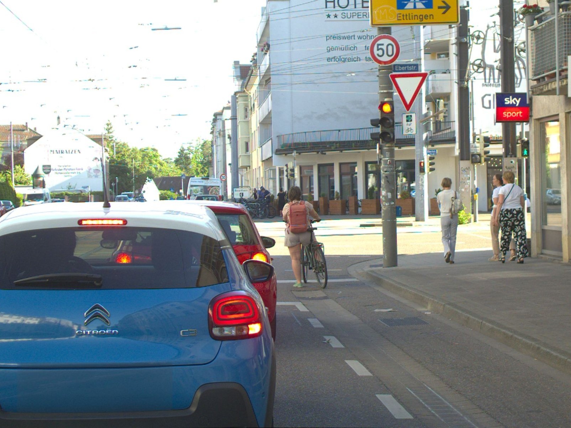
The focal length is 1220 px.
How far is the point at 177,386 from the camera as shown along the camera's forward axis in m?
5.56

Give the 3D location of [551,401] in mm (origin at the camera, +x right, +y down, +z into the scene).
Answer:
(1934, 1358, 8912)

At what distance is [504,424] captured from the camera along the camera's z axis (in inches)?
323

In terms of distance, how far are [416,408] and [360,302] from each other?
342 inches

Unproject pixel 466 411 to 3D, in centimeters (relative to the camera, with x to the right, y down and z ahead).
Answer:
(130, 141, 878)

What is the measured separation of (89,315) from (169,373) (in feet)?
1.49

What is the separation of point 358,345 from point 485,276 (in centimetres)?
702

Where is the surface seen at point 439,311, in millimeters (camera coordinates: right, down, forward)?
(1994, 1247, 15809)

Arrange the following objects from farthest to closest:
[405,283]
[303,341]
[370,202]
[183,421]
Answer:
1. [370,202]
2. [405,283]
3. [303,341]
4. [183,421]

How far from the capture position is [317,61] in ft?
242

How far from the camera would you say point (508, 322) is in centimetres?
1302

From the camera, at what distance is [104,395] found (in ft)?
18.2

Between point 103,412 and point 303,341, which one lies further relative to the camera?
point 303,341

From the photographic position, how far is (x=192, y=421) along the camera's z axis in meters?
5.55

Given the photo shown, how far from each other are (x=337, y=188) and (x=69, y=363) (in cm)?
6790

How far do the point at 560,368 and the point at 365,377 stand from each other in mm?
1681

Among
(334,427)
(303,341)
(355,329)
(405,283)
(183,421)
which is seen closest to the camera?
(183,421)

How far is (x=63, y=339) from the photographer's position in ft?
18.3

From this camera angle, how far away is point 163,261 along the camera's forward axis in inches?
230

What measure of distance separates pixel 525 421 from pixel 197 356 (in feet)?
11.3

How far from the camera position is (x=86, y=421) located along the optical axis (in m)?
5.50

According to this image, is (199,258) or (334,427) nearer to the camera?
(199,258)

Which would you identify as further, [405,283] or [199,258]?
[405,283]
